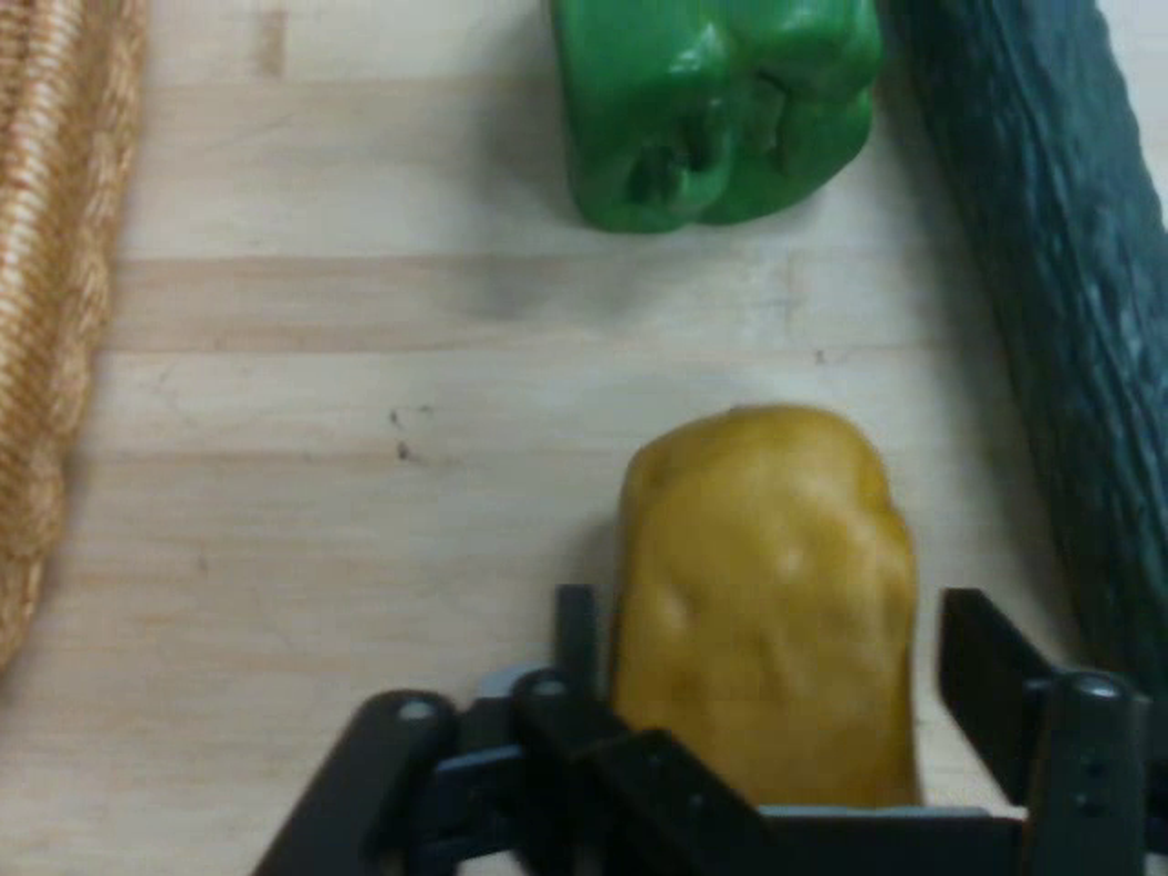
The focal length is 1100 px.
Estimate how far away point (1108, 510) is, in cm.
19.6
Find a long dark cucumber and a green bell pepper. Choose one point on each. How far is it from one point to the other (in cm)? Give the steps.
Long dark cucumber: at (1068, 274), depth ≈ 20.3 cm
Green bell pepper: at (714, 103), depth ≈ 19.7 cm
Offset across the image ≈ 7.1 cm
Depth offset = 20.3 - 19.7 = 0.6 cm
Total distance = √(offset across the image² + depth offset²) = √(7.1² + 0.6²) = 7.1 cm
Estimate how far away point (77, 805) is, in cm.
22.7
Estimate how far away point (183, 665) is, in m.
0.23
